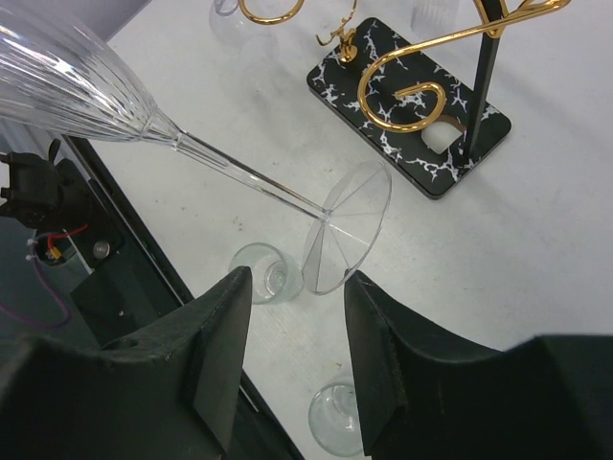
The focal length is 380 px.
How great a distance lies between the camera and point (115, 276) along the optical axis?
57.5 centimetres

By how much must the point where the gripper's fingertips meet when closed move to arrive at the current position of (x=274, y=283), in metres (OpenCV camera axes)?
(-0.030, 0.041, 0.269)

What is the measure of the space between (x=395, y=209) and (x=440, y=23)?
28.2cm

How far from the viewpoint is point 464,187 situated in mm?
487

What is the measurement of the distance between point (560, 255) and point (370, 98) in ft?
1.023

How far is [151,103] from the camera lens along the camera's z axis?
12.4 centimetres

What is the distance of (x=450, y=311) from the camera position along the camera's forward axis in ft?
1.516

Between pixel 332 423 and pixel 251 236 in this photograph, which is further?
pixel 251 236

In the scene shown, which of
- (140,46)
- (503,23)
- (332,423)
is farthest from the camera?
(140,46)

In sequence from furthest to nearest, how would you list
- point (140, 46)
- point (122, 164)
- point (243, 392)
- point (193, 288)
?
point (140, 46)
point (122, 164)
point (193, 288)
point (243, 392)

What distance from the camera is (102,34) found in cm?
71.0

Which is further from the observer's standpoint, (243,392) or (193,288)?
(193,288)

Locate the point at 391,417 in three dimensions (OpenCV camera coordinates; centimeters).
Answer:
(1.6, 3.6, 7.1)

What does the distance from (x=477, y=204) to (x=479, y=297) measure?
0.117m

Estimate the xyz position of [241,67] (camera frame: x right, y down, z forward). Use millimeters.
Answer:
(-100, -258, 600)

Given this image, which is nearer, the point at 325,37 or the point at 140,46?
the point at 325,37

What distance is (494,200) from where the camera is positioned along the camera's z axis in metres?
0.476

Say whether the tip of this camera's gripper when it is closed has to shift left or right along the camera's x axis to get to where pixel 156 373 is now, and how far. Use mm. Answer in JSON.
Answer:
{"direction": "left", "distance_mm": 18}

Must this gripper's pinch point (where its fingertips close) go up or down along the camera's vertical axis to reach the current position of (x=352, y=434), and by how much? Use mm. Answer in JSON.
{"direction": "down", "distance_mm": 177}

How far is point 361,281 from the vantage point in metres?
0.123

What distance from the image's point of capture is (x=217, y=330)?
87 millimetres

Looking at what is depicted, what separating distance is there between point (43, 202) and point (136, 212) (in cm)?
12.8

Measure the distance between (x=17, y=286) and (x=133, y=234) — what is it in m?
0.226

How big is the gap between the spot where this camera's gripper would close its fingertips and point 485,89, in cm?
29.2

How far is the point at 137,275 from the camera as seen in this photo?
568 mm

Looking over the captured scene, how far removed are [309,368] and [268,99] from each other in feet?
1.295

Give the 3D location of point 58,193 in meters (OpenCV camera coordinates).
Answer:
(-0.349, -0.051, 0.531)
